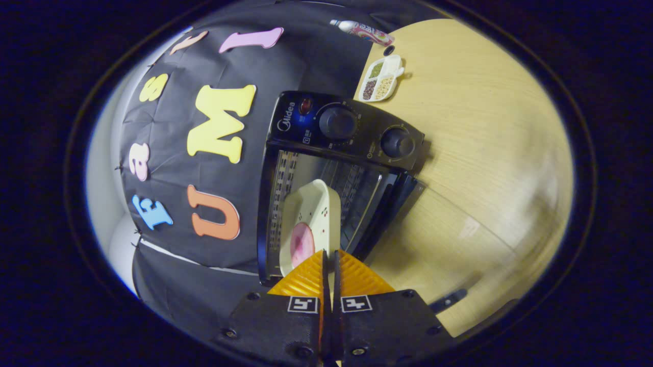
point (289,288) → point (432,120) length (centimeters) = 27.4
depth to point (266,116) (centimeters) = 50.0
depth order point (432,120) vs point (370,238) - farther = point (370,238)
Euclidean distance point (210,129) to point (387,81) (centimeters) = 62.6
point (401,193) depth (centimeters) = 19.6
